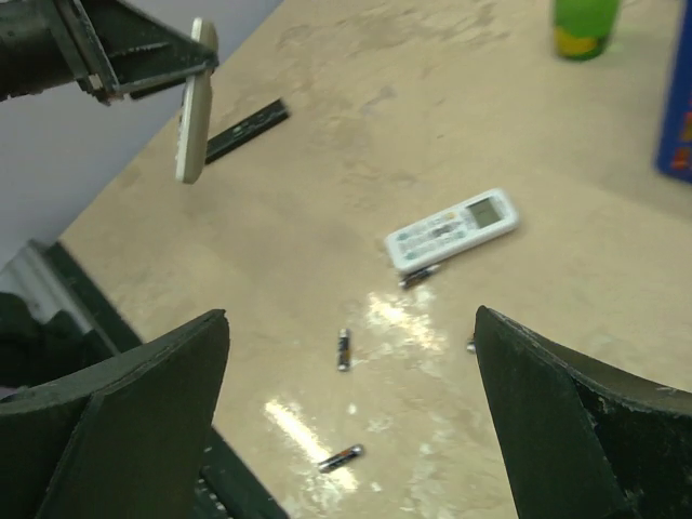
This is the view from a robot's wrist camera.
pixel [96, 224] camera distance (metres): 0.67
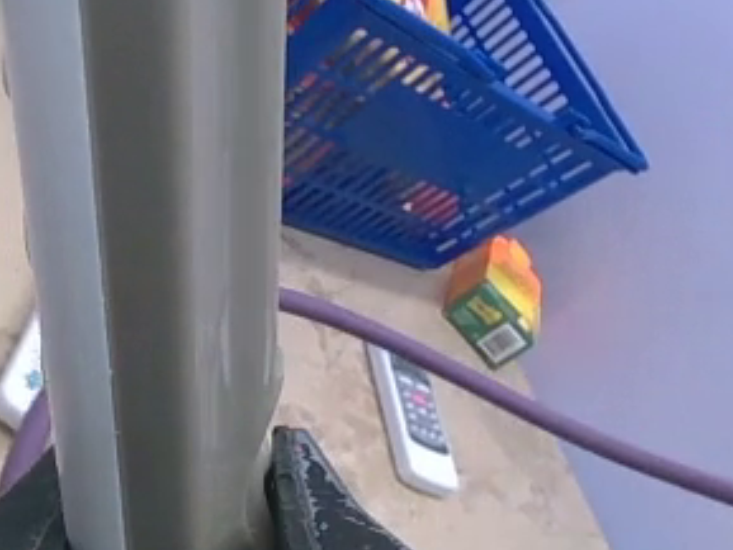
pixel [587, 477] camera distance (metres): 0.94
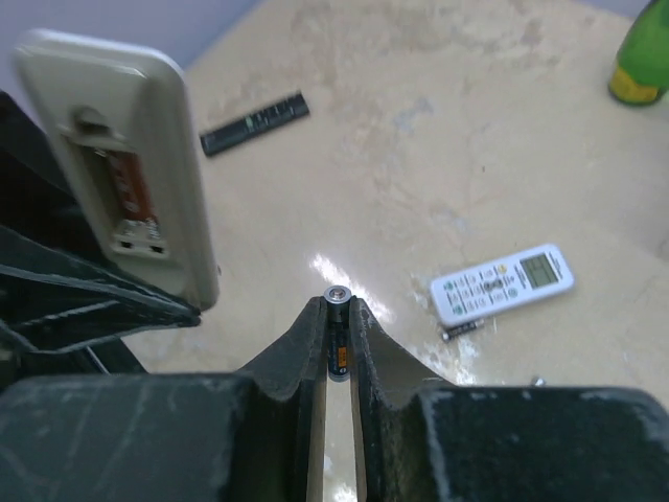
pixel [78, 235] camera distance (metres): 0.20
